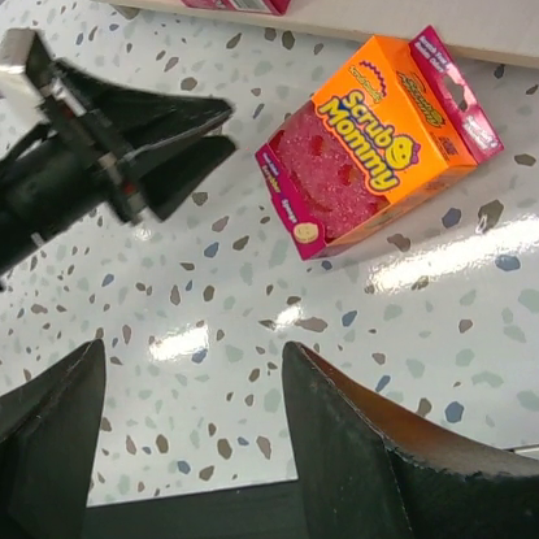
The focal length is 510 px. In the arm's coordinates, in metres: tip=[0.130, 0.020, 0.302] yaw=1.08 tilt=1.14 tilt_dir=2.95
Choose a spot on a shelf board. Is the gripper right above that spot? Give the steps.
Shelf board: at (505, 18)
Going straight down, the gripper lands at: (406, 370)
Gap right in the picture ~ 0.091 m
Gap up in the picture ~ 0.219 m
Picture right, in the arm's axes = (cos(yaw), sin(yaw)) = (cos(1.08), sin(1.08)) = (0.471, 0.882)
Picture up, in the arm's axes = (-sin(yaw), cos(yaw)) = (-0.882, 0.471)
Move = gap right * picture right + gap up * picture up = 0.091 * (0.471, 0.882) + 0.219 * (-0.882, 0.471) = (-0.150, 0.183) m
Goal = tip + move = (0.130, 0.020) + (-0.150, 0.183) = (-0.020, 0.203) m
Distance to move = sqrt((-0.150)**2 + 0.183**2) = 0.237 m
Lined up (within 0.02 m)? 0.237 >= 0.02, so no
